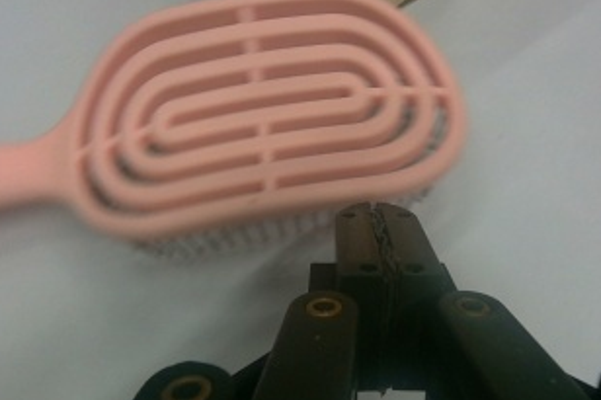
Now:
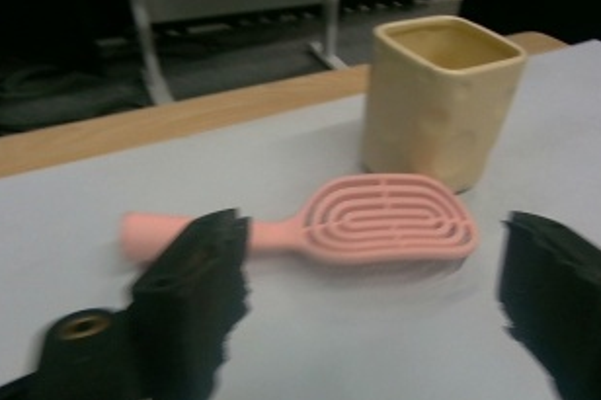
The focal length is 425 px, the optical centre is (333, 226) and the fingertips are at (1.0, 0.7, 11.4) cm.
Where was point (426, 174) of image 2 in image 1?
out of view
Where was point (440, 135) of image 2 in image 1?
out of view
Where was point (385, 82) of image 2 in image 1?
out of view
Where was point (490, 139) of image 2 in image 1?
out of view
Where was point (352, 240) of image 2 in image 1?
[164, 179]
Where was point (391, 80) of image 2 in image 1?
out of view
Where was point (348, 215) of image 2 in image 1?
[163, 111]
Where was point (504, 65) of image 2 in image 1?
out of view
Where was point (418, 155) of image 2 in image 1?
out of view
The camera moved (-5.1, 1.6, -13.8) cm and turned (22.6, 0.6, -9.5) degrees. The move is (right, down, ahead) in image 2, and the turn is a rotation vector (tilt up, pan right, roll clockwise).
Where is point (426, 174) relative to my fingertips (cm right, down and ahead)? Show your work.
In image 1: out of view, so can't triangulate
Estimated depth ≈ 29.9 cm
Right of the camera = (x - centre x) × depth / focal length = (426 - 333) × 29.9 / 425 = 6.5 cm
Down from the camera = (y - centre y) × depth / focal length = (174 - 226) × 29.9 / 425 = -3.7 cm
From the fingertips = (right, down, depth) - fingertips = (6.5, -3.7, 29.9) - (1.0, 0.7, 11.4) = (5.5, -4.4, 18.5) cm
If I closed now, would that point be between the fingertips? no
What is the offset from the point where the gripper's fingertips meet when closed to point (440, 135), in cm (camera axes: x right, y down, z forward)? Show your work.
In image 1: out of view, so can't triangulate
Estimated depth ≈ 27.5 cm
Right of the camera = (x - centre x) × depth / focal length = (440 - 333) × 27.5 / 425 = 6.9 cm
Down from the camera = (y - centre y) × depth / focal length = (135 - 226) × 27.5 / 425 = -5.9 cm
From the fingertips = (right, down, depth) - fingertips = (6.9, -5.9, 27.5) - (1.0, 0.7, 11.4) = (5.9, -6.6, 16.1) cm
If I closed now, would that point be between the fingertips? no
